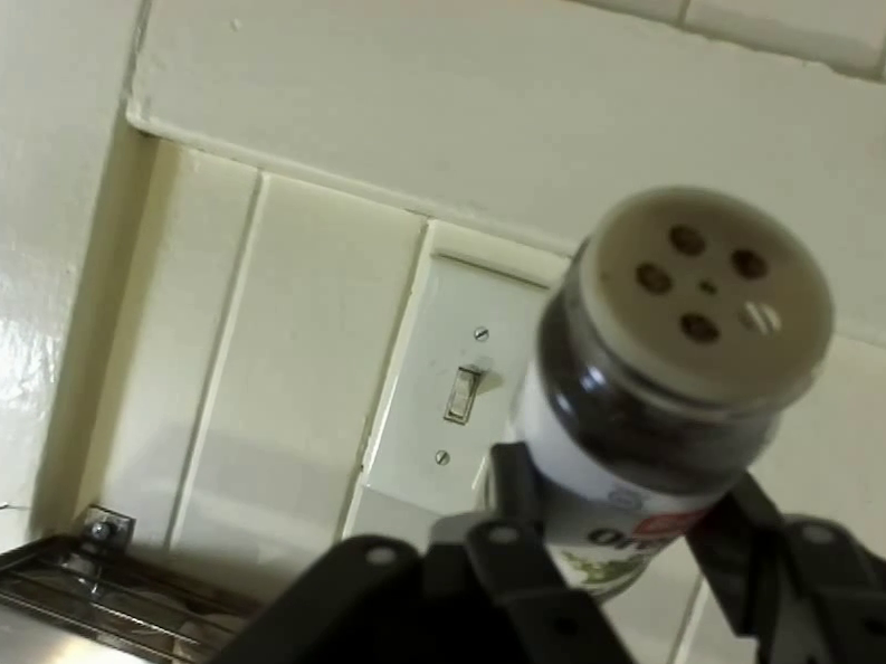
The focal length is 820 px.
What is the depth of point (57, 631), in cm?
31.1
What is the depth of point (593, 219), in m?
0.333
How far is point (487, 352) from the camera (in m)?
0.353
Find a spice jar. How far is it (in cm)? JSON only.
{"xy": [660, 419], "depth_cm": 12.0}
